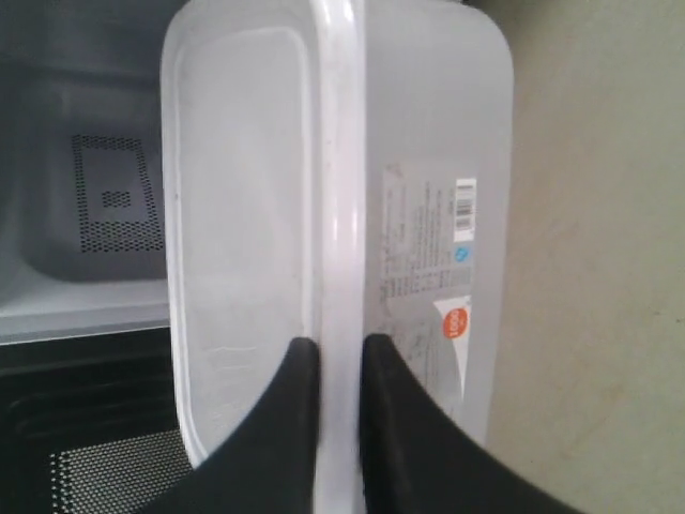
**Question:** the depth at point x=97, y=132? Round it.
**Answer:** 47 cm.

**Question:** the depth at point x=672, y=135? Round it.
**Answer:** 19 cm.

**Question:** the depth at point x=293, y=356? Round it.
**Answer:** 11 cm.

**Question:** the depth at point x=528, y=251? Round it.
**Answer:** 25 cm.

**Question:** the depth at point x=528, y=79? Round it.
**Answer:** 24 cm.

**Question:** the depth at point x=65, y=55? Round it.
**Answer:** 46 cm.

